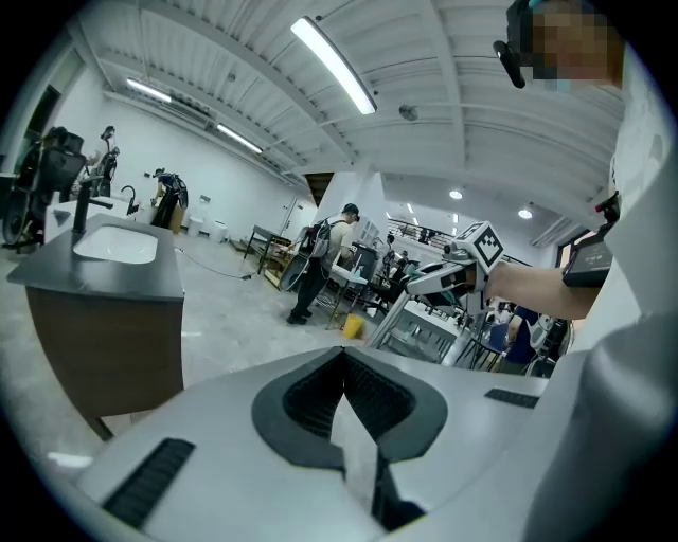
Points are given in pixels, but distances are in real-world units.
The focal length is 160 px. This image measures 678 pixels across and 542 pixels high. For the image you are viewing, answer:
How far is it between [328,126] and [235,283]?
287.4cm

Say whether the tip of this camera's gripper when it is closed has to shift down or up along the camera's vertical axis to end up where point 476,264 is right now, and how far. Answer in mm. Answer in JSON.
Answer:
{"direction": "up", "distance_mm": 63}

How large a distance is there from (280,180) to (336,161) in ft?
8.381

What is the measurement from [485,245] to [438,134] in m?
2.364

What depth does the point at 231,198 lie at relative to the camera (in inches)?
153.59

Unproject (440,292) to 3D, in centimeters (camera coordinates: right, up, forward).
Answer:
(18.9, -4.3, 27.4)

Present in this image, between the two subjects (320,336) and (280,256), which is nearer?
(320,336)

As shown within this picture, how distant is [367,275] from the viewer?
114.16 inches

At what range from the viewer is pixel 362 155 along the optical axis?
2.650 metres

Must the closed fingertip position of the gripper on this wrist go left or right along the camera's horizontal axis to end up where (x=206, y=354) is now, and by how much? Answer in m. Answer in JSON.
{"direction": "left", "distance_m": 0.951}

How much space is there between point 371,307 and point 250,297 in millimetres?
1940

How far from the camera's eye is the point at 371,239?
4.698 m

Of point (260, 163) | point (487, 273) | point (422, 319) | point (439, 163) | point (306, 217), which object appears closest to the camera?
point (487, 273)

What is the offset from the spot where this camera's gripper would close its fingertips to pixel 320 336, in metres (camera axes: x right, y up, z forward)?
(-0.246, -0.747, 1.742)

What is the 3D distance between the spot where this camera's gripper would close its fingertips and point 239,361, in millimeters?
1297

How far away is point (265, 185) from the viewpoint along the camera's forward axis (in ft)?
14.655

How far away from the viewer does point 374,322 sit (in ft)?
7.755

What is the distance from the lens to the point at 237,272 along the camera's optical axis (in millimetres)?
2553

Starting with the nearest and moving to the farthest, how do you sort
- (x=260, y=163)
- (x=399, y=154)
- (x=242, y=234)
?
(x=399, y=154)
(x=260, y=163)
(x=242, y=234)

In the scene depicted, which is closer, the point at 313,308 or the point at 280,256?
the point at 313,308

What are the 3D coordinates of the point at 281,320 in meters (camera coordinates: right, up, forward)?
(-0.706, -0.602, 1.814)

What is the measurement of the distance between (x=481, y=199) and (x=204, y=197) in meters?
8.936

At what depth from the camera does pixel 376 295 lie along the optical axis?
288.5cm

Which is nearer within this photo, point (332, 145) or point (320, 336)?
point (320, 336)

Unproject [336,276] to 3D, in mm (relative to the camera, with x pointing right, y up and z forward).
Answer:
(-54, -94, 2254)

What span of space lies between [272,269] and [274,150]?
2883 mm

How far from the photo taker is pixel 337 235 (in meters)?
1.855
